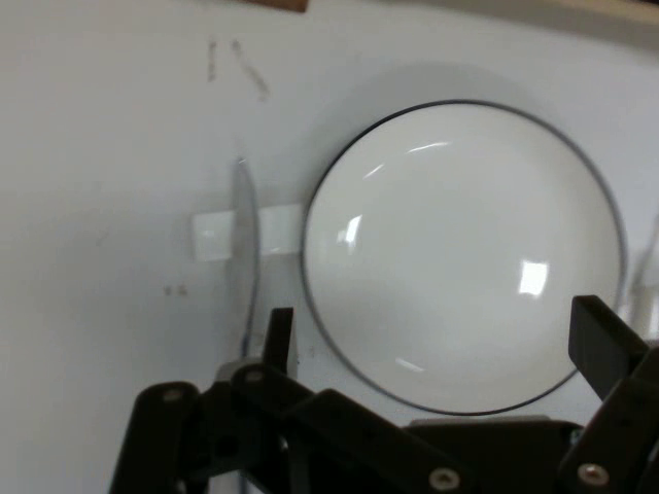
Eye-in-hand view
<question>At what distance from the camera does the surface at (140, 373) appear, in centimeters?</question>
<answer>Close to 40.6 cm.</answer>
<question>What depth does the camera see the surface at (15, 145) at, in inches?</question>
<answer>That's 16.6 in.</answer>
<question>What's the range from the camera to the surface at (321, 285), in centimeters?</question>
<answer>36.8 cm.</answer>
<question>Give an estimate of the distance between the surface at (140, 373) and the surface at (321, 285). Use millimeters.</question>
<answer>About 137 mm apart.</answer>
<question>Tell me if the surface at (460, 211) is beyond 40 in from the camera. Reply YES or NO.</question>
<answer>NO.</answer>
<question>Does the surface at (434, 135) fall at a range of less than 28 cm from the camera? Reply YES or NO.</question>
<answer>NO.</answer>
